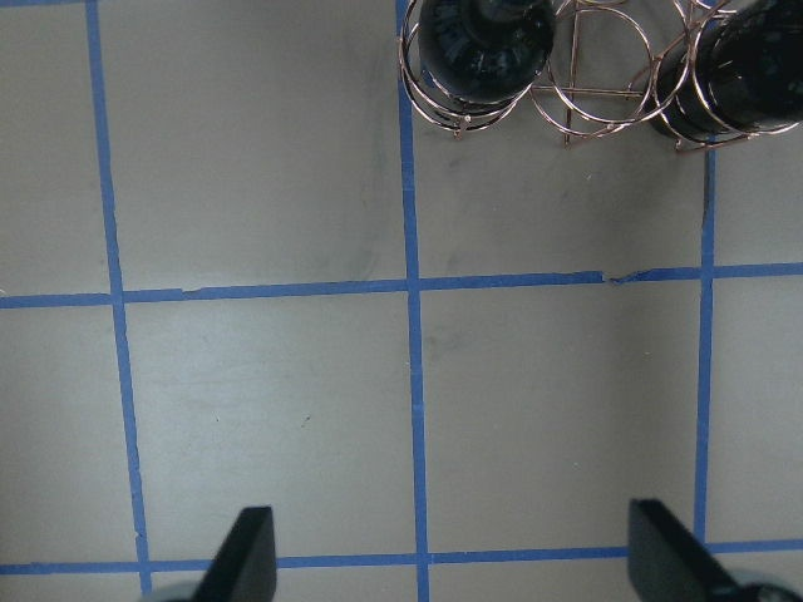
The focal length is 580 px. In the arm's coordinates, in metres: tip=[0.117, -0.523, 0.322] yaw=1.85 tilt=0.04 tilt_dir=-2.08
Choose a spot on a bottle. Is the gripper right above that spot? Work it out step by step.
Bottle: pixel (483, 49)
Spot straight below the gripper: (430, 345)
Error right in the picture ≈ 0.025 m
Error up in the picture ≈ 0.173 m
Picture right, in the arm's axes = (cos(yaw), sin(yaw)) = (cos(1.85), sin(1.85)) = (-0.276, 0.961)
Picture up, in the arm's axes = (-sin(yaw), cos(yaw)) = (-0.961, -0.276)
Move = error right * picture right + error up * picture up = 0.025 * (-0.276, 0.961) + 0.173 * (-0.961, -0.276) = (-0.173, -0.024) m
Target = tip + move = (0.117, -0.523) + (-0.173, -0.024) = (-0.056, -0.547) m
Length of the move = sqrt((-0.173)^2 + (-0.024)^2) = 0.175 m
Lined up (within 0.02 m)? 0.175 >= 0.02, so no
